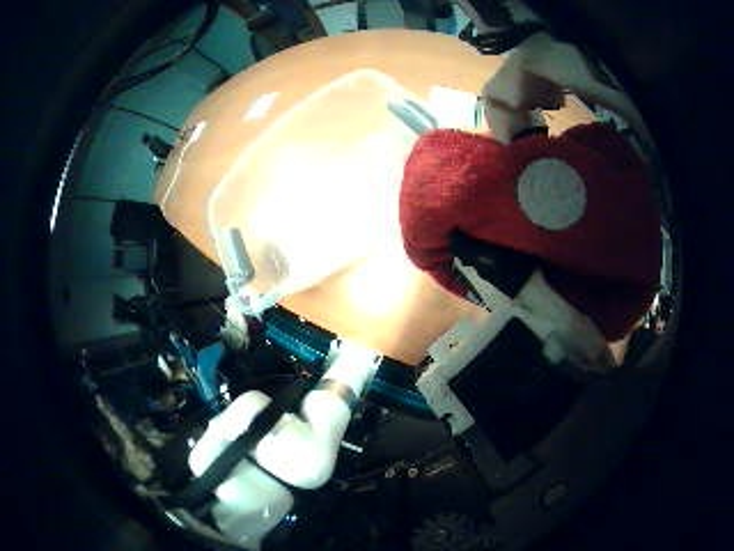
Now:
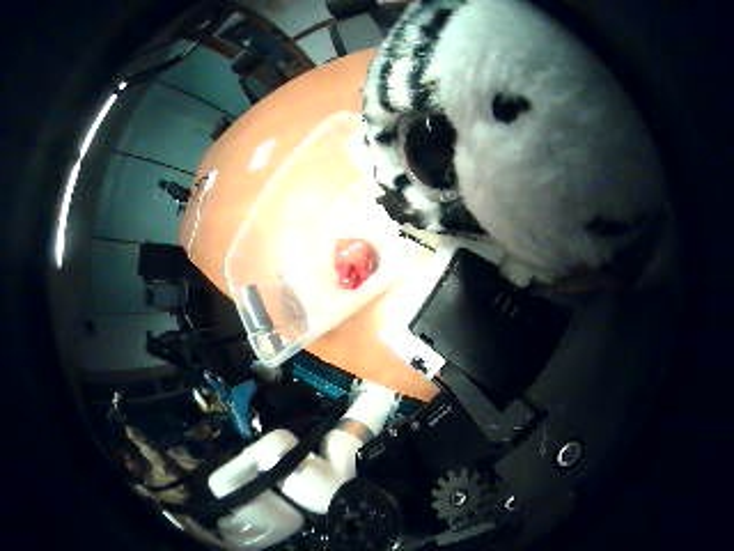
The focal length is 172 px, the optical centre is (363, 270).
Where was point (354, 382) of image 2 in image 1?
[332, 344]
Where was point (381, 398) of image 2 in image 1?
[363, 359]
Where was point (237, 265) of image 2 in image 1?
[221, 207]
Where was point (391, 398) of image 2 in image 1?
[371, 361]
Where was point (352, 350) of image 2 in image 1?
[335, 307]
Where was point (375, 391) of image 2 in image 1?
[356, 353]
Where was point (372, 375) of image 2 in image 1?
[355, 335]
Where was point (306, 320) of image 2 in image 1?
[288, 271]
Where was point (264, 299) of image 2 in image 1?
[247, 245]
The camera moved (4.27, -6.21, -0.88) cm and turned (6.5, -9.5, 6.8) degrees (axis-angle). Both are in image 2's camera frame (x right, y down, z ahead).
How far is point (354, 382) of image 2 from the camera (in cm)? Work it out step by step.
Match in image 1: (332, 344)
Lens distortion: too large to triangulate
Estimated depth ~ 43.7 cm
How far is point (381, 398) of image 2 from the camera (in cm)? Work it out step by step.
Match in image 1: (363, 359)
Lens distortion: too large to triangulate
Estimated depth ~ 38.2 cm
